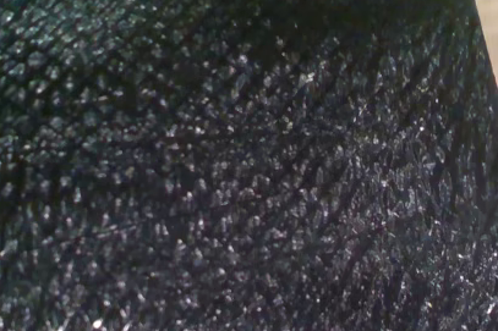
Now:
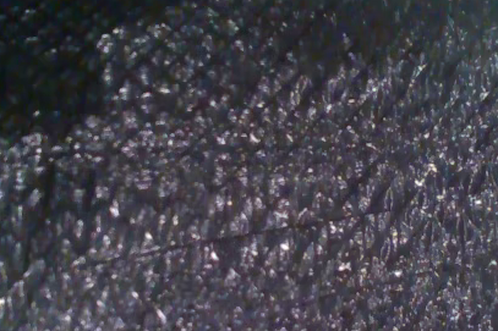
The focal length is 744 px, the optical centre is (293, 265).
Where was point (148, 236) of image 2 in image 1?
[107, 217]
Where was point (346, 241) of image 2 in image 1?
[282, 213]
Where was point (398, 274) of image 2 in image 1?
[328, 239]
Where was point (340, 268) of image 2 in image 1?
[277, 236]
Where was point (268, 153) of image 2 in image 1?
[212, 142]
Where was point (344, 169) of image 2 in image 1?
[279, 152]
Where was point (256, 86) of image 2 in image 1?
[200, 85]
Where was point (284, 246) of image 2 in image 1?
[227, 219]
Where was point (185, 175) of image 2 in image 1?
[138, 164]
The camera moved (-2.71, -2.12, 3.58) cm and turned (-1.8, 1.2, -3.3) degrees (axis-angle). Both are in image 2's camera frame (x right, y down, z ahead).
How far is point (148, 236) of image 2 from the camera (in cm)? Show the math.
In image 1: (107, 217)
Lens distortion: small
Without the rotation = (107, 217) rotated by (1.8, -1.2, 3.3) degrees = (94, 182)
Disparity in x = 94 - 148 = -54 px
Pixels from centre = 94 - 293 = -199 px
Depth = (focal length * move right - pixels from centre * move ahead) / disparity = (744 * (-2.71) - (-199) * 3.58) / (-54) = (-2016.24 - (-712.42)) / (-54) = -1303.82 / (-54) = 24.1 cm
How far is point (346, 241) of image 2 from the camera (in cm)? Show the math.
In image 1: (282, 213)
Lens distortion: small
Without the rotation = (282, 213) rotated by (1.8, -1.2, 3.3) degrees = (270, 188)
Disparity in x = 270 - 346 = -76 px
Pixels from centre = 270 - 293 = -23 px
Depth = (focal length * move right - pixels from centre * move ahead) / disparity = (744 * (-2.71) - (-23) * 3.58) / (-76) = (-2016.24 - (-82.34)) / (-76) = -1933.9 / (-76) = 25.4 cm
